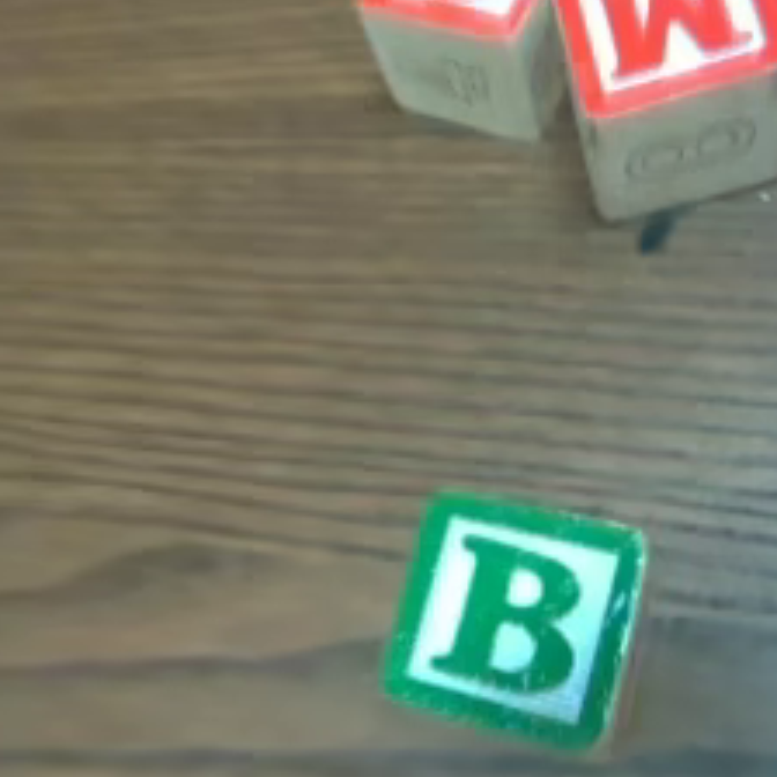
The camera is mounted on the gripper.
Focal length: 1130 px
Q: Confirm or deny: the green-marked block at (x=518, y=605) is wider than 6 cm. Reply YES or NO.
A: NO
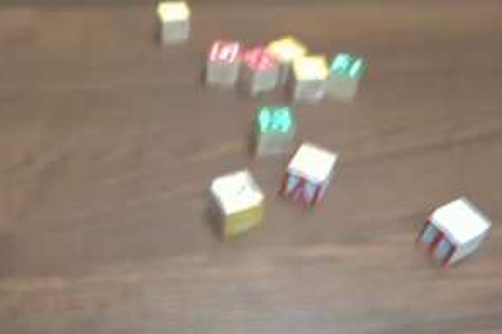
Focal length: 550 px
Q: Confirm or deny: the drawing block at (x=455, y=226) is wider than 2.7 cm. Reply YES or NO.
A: YES
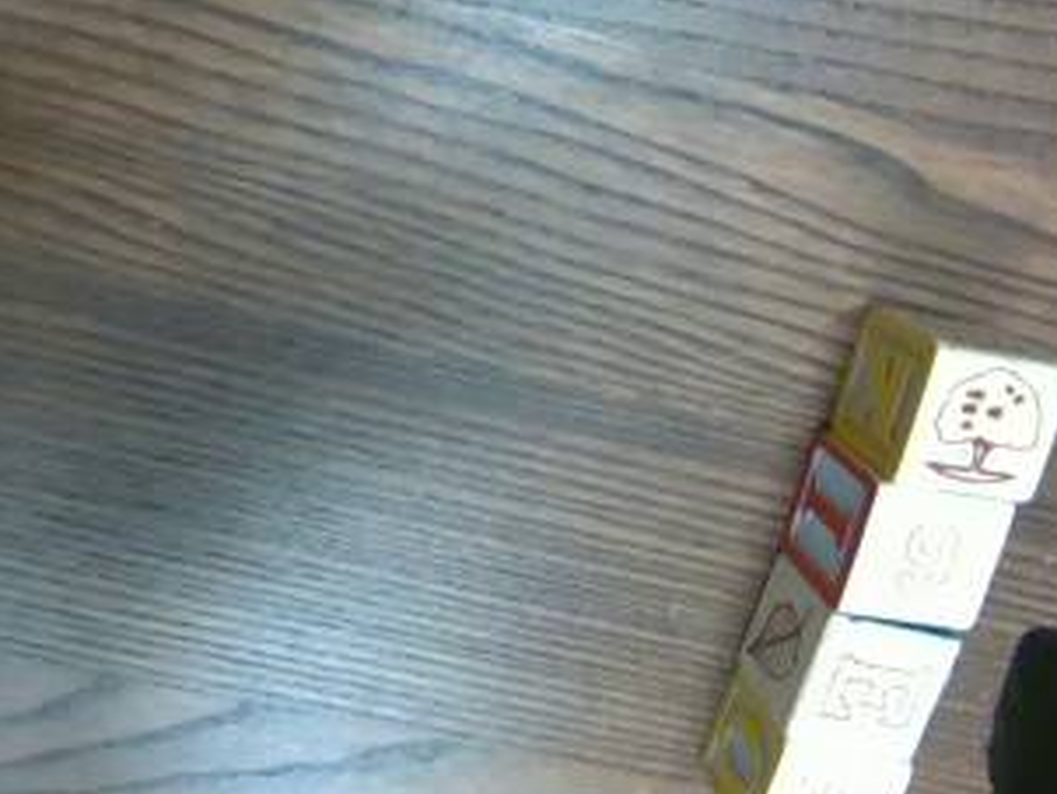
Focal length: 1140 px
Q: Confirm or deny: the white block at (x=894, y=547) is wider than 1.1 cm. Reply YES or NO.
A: YES
